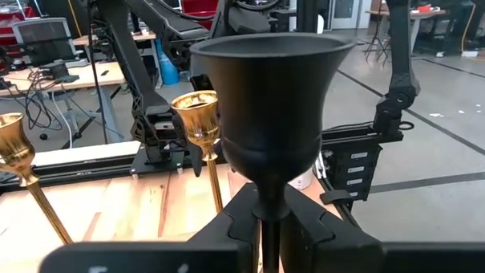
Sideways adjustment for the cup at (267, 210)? Left: 0.3 centimeters
